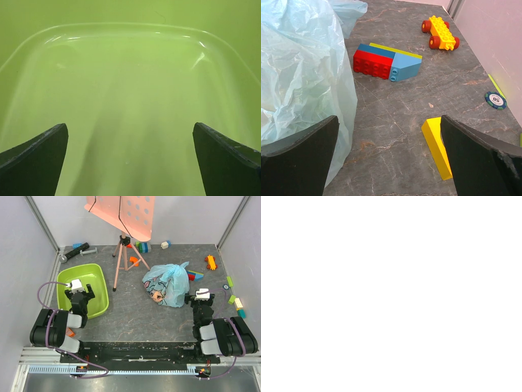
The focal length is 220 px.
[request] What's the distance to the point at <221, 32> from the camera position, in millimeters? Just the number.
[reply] 245
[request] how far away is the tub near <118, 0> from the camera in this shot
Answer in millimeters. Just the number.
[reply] 242
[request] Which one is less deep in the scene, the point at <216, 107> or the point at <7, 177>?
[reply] point at <7, 177>
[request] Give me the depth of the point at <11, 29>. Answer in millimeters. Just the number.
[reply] 218
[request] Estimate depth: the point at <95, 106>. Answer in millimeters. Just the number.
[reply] 226
